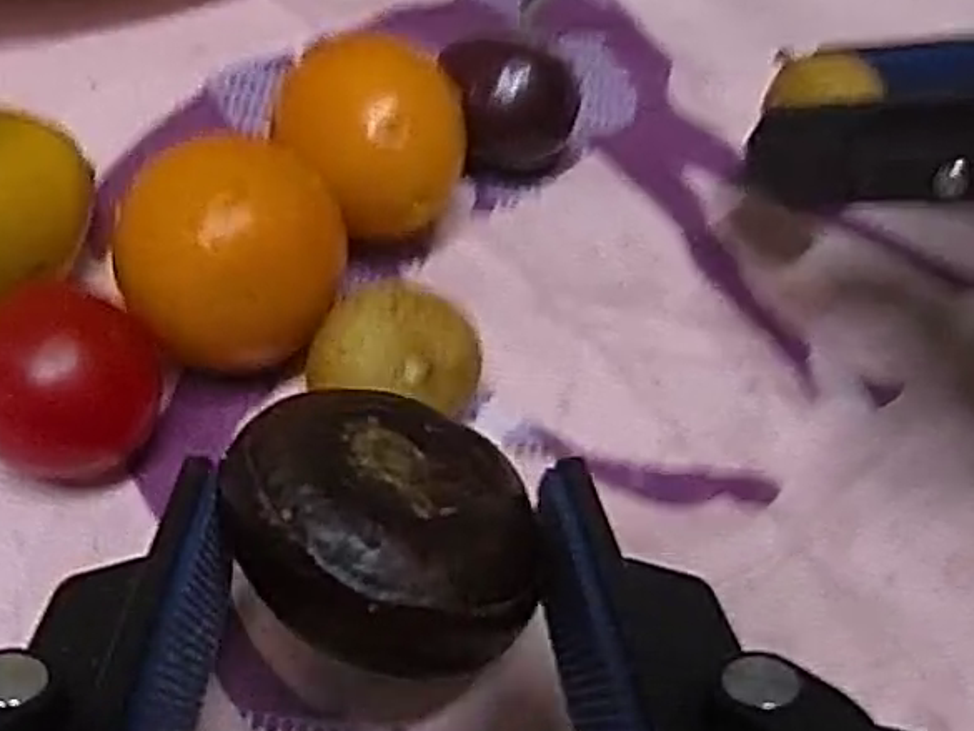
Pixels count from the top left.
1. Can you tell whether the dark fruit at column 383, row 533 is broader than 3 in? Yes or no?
No.
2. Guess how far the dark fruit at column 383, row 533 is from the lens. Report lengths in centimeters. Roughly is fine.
About 10 cm.
